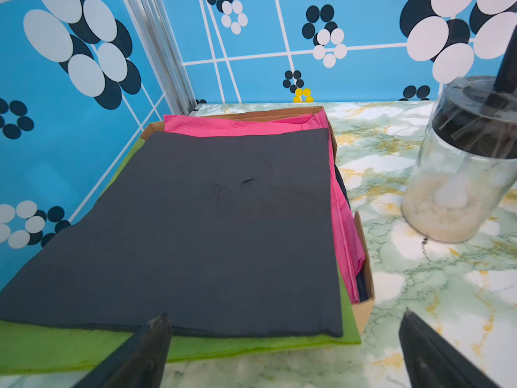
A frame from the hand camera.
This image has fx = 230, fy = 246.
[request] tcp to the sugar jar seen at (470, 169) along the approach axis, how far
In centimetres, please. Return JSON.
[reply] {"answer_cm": 8.0}
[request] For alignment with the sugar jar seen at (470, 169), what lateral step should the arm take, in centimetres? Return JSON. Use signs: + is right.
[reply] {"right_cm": 12.4}
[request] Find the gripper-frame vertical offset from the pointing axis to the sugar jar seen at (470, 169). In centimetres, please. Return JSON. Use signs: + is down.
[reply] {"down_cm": -2.9}
